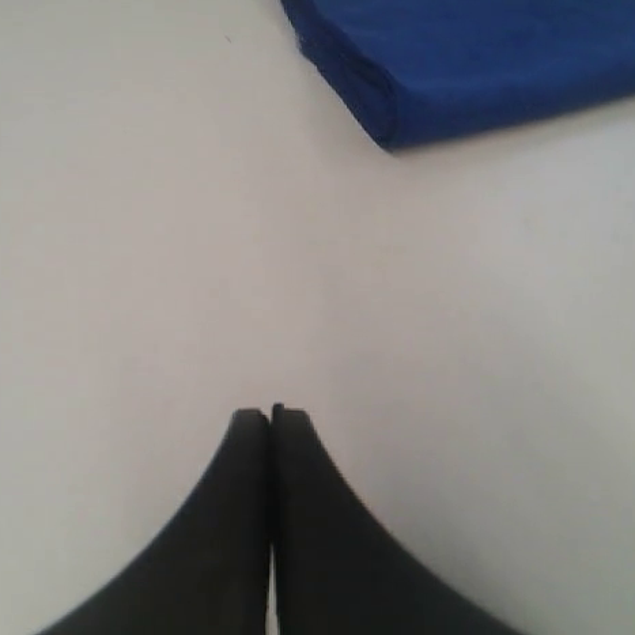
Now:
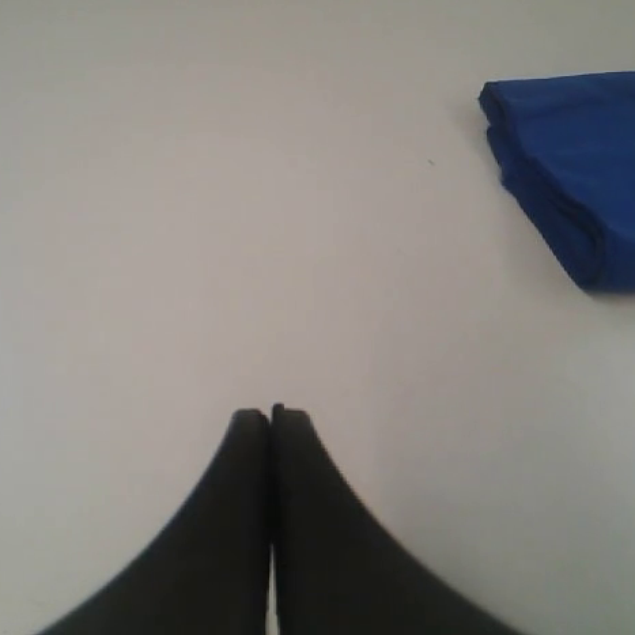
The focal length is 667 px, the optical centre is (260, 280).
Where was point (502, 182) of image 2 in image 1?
[300, 50]
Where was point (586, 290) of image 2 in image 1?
[386, 148]
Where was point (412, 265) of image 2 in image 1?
[218, 153]
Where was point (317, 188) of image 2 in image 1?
[110, 85]
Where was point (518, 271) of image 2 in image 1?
[322, 140]
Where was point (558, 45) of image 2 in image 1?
out of view
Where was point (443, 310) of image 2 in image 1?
[252, 194]
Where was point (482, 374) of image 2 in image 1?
[293, 251]
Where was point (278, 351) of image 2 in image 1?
[85, 269]
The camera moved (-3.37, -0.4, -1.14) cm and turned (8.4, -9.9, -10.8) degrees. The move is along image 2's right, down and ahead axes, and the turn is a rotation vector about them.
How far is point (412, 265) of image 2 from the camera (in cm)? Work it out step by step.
Match in image 1: (218, 153)
Lens distortion: small
With the camera's turn undone = (218, 153) rotated by (-8.4, 9.9, 10.8) degrees = (348, 257)
Parallax in x = 348 − 412 = -64 px
Pixels from centre = 348 − 260 = 88 px
Depth = (focal length × move right − pixels from centre × move ahead) ÷ parallax = (667 × (-3.37) − 88 × (-1.14)) ÷ (-64) = (-2247.79 − (-100.32)) ÷ (-64) = -2147.47 ÷ (-64) = 33.6 cm
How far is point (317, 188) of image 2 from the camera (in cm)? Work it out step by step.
Match in image 1: (110, 85)
Lens distortion: small
With the camera's turn undone = (110, 85) rotated by (-8.4, 9.9, 10.8) degrees = (258, 177)
Parallax in x = 258 − 317 = -59 px
Pixels from centre = 258 − 260 = -2 px
Depth = (focal length × move right − pixels from centre × move ahead) ÷ parallax = (667 × (-3.37) − (-2) × (-1.14)) ÷ (-59) = (-2247.79 − 2.28) ÷ (-59) = -2250.07 ÷ (-59) = 38.1 cm
